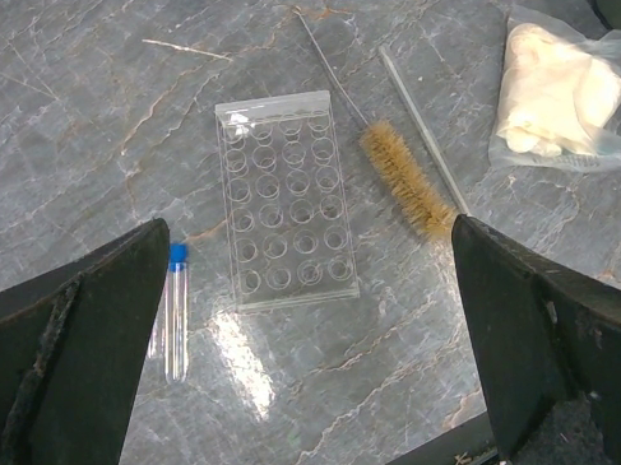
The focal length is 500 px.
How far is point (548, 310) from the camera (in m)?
0.088
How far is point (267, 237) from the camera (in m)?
0.337
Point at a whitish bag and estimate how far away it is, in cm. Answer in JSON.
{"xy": [565, 83], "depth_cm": 34.1}
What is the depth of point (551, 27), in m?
0.353
